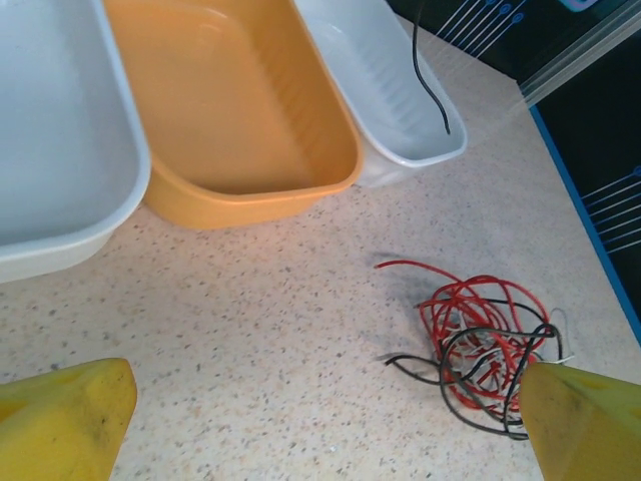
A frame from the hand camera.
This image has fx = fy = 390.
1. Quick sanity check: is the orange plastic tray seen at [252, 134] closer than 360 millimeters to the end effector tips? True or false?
True
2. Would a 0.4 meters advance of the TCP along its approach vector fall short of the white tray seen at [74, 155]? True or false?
False
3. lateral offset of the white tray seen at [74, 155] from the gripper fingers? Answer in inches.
I'd say 6.2 inches to the left.
